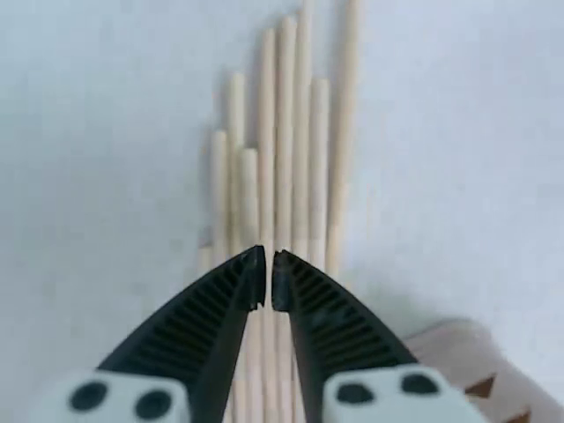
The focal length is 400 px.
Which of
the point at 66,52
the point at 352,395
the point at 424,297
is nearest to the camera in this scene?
the point at 352,395

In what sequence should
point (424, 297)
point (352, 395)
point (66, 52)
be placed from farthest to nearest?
point (424, 297)
point (66, 52)
point (352, 395)

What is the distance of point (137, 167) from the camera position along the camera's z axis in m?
0.145

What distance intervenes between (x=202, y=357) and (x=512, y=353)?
0.519ft

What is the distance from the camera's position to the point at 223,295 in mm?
109

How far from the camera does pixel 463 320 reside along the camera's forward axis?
17.5cm

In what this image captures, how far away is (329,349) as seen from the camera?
0.295 ft

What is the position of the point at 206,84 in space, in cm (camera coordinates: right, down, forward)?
(-2.5, -4.3, 14.4)

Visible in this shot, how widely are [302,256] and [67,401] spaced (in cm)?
10.1

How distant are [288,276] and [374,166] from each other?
2.46 inches

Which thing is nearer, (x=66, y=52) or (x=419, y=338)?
(x=66, y=52)

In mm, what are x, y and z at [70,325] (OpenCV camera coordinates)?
(-78, 46, 151)

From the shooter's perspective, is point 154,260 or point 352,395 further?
point 154,260

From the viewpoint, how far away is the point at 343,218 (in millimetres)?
160

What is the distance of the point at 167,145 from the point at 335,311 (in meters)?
0.085

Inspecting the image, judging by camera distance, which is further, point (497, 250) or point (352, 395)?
point (497, 250)

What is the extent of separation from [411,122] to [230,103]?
7.1 centimetres

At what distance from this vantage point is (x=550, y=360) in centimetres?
18.5

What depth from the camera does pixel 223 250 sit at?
15.4 centimetres

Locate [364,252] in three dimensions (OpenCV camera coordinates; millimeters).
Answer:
(36, 19, 163)

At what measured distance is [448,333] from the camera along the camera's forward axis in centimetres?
17.1

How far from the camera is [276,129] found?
15.1 centimetres

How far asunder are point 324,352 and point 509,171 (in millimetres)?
124
